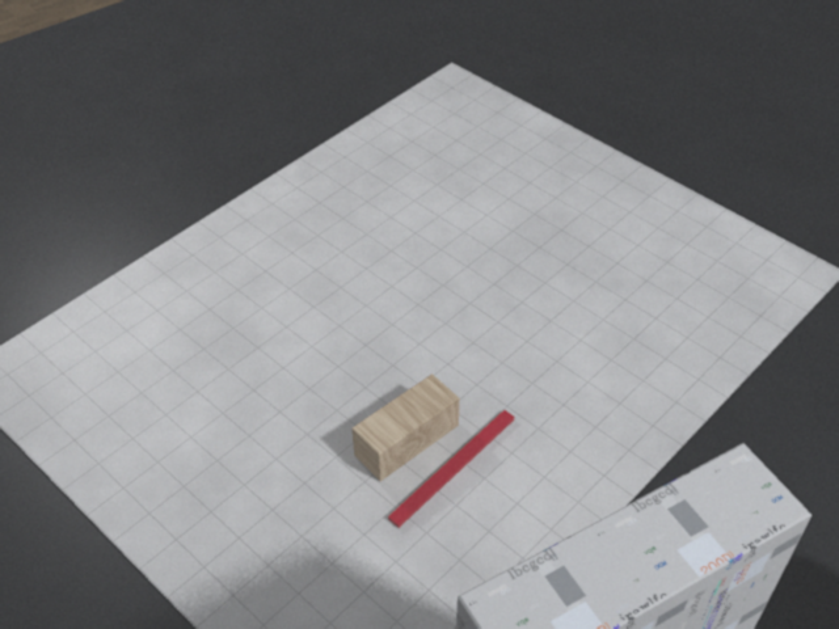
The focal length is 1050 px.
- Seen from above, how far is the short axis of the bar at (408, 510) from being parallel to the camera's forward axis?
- Roughly 47°.
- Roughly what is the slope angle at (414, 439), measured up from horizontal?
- Roughly 90°.
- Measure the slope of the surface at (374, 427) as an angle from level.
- Roughly 0°.
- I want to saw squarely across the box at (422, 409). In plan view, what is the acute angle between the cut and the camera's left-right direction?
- Roughly 49°.
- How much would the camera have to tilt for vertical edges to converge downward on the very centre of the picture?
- Roughly 42°.
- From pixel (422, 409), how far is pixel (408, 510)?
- Roughly 6cm.
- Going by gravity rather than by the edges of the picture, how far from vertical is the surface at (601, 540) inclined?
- Roughly 90°.
